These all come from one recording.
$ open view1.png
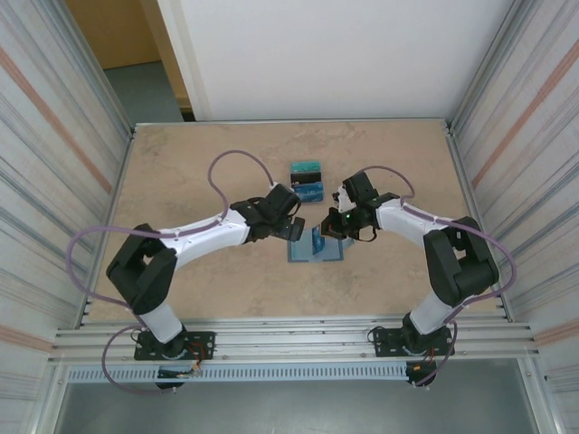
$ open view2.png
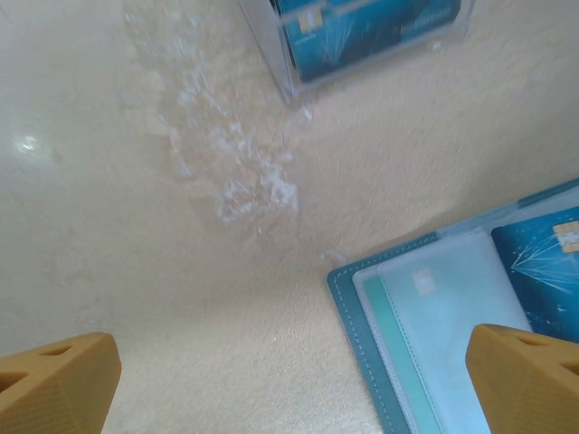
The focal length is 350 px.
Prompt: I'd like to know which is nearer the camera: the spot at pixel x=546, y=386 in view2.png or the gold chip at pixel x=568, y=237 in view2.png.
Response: the spot at pixel x=546, y=386 in view2.png

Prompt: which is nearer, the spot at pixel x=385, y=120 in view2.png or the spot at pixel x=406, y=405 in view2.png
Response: the spot at pixel x=406, y=405 in view2.png

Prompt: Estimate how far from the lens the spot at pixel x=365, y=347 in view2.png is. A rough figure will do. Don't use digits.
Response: sixteen centimetres

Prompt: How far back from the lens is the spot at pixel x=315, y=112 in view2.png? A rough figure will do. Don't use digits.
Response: nineteen centimetres

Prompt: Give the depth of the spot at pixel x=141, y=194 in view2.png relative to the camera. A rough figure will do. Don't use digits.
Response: eighteen centimetres

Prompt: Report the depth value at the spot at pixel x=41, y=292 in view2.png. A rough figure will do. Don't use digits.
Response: eighteen centimetres

